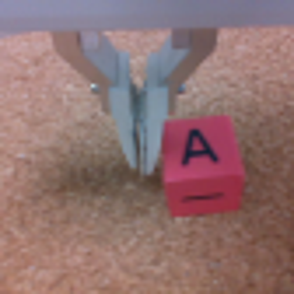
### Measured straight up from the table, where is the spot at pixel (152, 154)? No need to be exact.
33 millimetres.

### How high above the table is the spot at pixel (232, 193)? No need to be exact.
19 millimetres.

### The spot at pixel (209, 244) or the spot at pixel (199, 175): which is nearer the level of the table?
The spot at pixel (209, 244).

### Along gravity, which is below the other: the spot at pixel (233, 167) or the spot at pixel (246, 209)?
The spot at pixel (246, 209).

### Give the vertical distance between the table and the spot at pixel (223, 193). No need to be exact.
19 millimetres.

